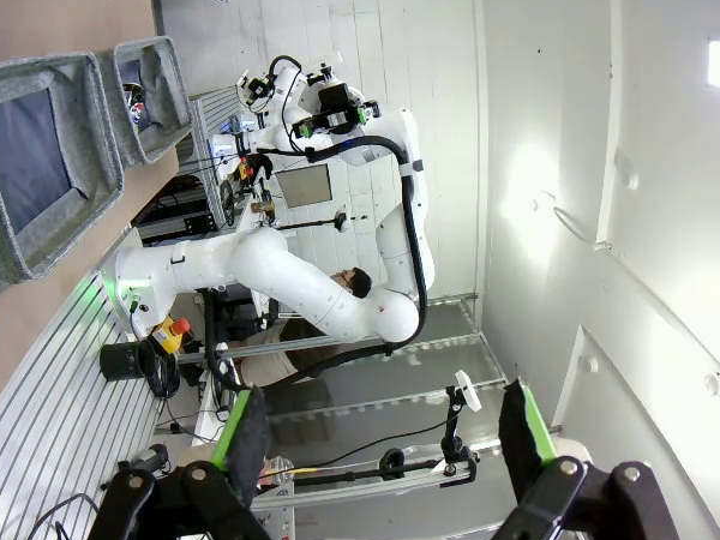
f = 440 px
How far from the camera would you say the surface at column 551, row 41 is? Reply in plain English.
I'd estimate 8.2 ft.

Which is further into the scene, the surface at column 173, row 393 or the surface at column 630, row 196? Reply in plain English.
The surface at column 630, row 196 is deeper.

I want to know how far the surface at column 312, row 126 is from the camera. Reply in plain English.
2.5 ft or so.

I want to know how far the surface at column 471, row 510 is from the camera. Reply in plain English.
About 8.5 ft.

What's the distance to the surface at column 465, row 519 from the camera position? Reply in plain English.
Estimated at 8.4 ft.

